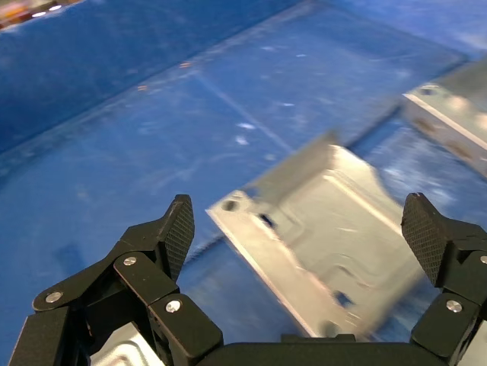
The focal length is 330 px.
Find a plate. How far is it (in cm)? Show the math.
Pixel: (327, 244)
Opposite edges: (273, 168), (387, 313)
Size in pixels = sqrt((387 - 273)^2 + (313 - 168)^2) = 184 px
Actual size: about 11.5 cm
Depth = focal length * actual size / size in pixels = 330 * 11.5 / 184 = 20.6 cm
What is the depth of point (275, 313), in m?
0.186
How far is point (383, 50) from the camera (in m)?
0.333
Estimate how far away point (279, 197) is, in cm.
23.2
